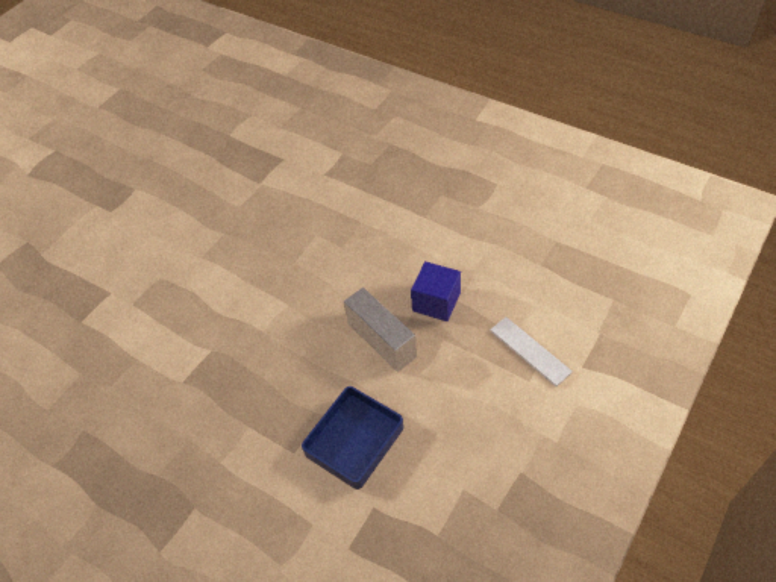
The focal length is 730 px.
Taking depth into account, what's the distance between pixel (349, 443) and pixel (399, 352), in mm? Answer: Approximately 119 millimeters
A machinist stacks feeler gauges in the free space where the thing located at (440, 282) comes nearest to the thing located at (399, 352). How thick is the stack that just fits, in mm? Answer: Approximately 41 millimeters
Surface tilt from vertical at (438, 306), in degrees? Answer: Approximately 1 deg
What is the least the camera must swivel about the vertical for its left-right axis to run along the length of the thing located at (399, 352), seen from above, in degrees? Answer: Approximately 49 deg
